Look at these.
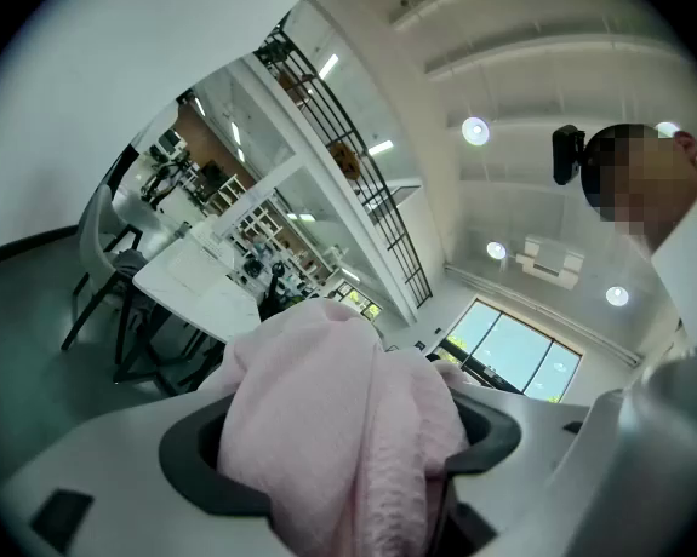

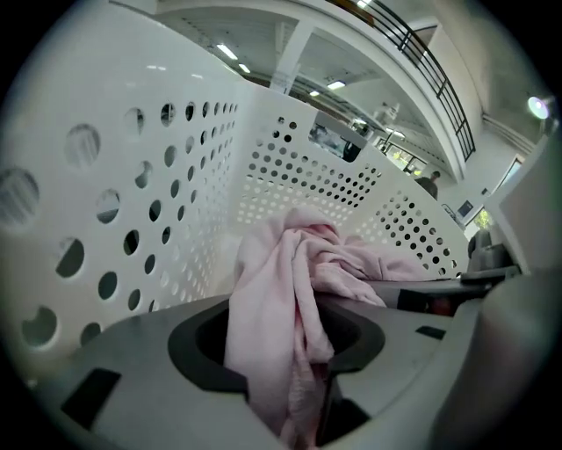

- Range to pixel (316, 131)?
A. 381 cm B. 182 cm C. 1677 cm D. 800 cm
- B. 182 cm
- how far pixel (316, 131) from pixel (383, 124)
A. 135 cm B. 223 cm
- A. 135 cm
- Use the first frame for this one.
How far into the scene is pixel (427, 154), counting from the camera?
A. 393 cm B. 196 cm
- A. 393 cm
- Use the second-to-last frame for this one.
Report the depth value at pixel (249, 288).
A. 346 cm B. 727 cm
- A. 346 cm
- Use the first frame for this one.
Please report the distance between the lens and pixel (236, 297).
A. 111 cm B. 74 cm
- A. 111 cm
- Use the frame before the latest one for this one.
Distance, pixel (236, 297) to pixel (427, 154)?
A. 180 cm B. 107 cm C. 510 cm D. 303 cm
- C. 510 cm
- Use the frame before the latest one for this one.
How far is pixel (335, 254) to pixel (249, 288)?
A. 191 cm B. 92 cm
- A. 191 cm
